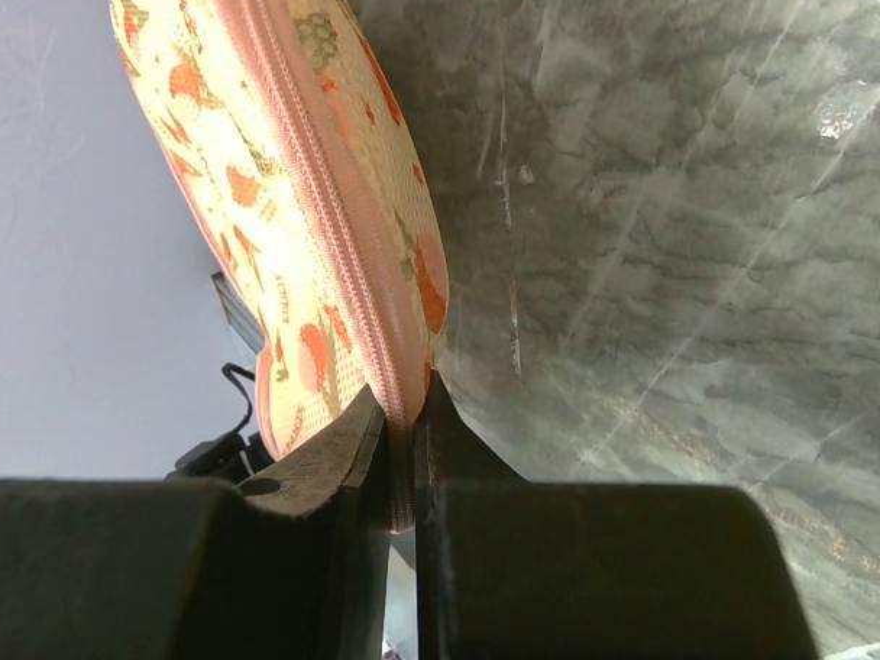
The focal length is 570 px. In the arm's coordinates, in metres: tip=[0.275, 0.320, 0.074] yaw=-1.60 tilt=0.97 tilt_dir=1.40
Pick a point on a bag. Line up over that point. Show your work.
Bag: at (267, 99)
Spot straight below the gripper: (569, 295)
Error right in the picture: about -0.014 m
Error up in the picture: about 0.076 m
Picture right, in the arm's axes = (cos(yaw), sin(yaw)) = (cos(-1.60), sin(-1.60)) = (-0.029, -1.000)
Picture up, in the arm's axes = (-sin(yaw), cos(yaw)) = (1.000, -0.029)
Move = error right * picture right + error up * picture up = -0.014 * (-0.029, -1.000) + 0.076 * (1.000, -0.029) = (0.076, 0.012) m
Goal = tip + move = (0.275, 0.320) + (0.076, 0.012) = (0.351, 0.332) m
Length of the move = sqrt(0.076^2 + 0.012^2) = 0.077 m
Lined up before moving (within 0.02 m)? 0.077 >= 0.02, so no
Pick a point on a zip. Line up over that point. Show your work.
Zip: at (335, 196)
Spot straight below the gripper: (569, 295)
Error right in the picture: about 0.000 m
Error up in the picture: about 0.061 m
Picture right, in the arm's axes = (cos(yaw), sin(yaw)) = (cos(-1.60), sin(-1.60)) = (-0.029, -1.000)
Picture up, in the arm's axes = (-sin(yaw), cos(yaw)) = (1.000, -0.029)
Move = error right * picture right + error up * picture up = 0.000 * (-0.029, -1.000) + 0.061 * (1.000, -0.029) = (0.061, -0.002) m
Goal = tip + move = (0.275, 0.320) + (0.061, -0.002) = (0.336, 0.318) m
Length of the move = sqrt(0.061^2 + (-0.002)^2) = 0.061 m
Lined up before moving (within 0.02 m)? 0.061 >= 0.02, so no
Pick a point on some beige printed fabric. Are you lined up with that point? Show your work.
Beige printed fabric: at (306, 323)
Spot straight below the gripper: (569, 295)
Error right in the picture: about -0.062 m
Error up in the picture: about -0.027 m
Picture right, in the arm's axes = (cos(yaw), sin(yaw)) = (cos(-1.60), sin(-1.60)) = (-0.029, -1.000)
Picture up, in the arm's axes = (-sin(yaw), cos(yaw)) = (1.000, -0.029)
Move = error right * picture right + error up * picture up = -0.062 * (-0.029, -1.000) + (-0.027) * (1.000, -0.029) = (-0.025, 0.063) m
Goal = tip + move = (0.275, 0.320) + (-0.025, 0.063) = (0.250, 0.383) m
Length of the move = sqrt((-0.025)^2 + 0.063^2) = 0.068 m
Lined up (within 0.02 m)? 0.068 >= 0.02, so no
